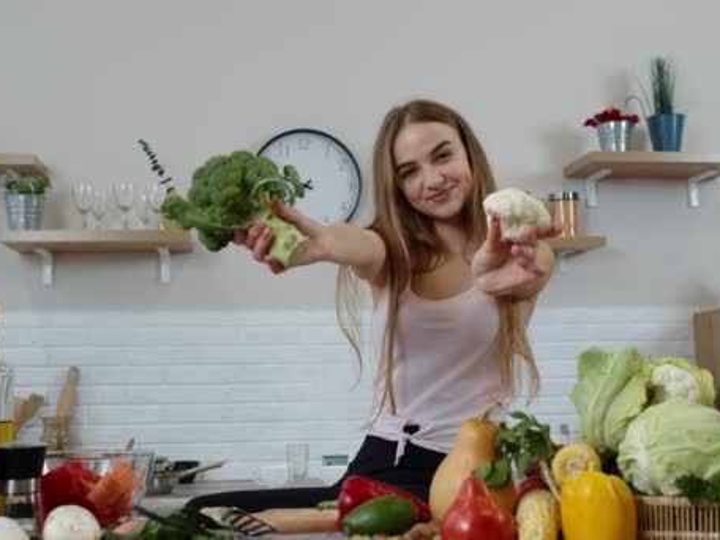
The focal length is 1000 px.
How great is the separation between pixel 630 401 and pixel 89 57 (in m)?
3.13

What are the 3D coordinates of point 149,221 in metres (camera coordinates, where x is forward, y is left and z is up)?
(3.63, 0.77, 0.18)

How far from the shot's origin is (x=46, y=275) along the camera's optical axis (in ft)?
12.1

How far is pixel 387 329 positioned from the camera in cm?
190

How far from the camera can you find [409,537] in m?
1.18

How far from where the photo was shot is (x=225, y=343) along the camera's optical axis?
3758mm

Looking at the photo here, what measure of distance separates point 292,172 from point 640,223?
8.70 feet

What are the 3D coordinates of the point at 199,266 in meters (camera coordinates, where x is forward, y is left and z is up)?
(3.78, 0.61, 0.01)

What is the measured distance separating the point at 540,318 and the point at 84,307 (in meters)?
1.73

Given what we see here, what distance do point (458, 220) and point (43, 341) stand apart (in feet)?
7.18

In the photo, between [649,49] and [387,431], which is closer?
[387,431]

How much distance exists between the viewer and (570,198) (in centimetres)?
370

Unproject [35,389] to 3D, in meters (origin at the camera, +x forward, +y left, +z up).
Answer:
(3.67, 1.19, -0.44)

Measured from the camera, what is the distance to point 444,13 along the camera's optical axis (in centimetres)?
397

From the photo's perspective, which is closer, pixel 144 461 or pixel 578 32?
pixel 144 461

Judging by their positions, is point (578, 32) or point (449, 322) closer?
point (449, 322)

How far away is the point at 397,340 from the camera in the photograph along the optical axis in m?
1.91

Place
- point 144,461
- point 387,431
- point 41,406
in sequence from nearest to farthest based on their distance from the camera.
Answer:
point 144,461 → point 387,431 → point 41,406

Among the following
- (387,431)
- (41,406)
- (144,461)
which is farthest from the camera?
(41,406)

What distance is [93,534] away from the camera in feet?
3.73

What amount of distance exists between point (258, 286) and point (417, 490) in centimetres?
216

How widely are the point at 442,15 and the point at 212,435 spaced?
6.14 feet

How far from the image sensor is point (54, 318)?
3705 millimetres
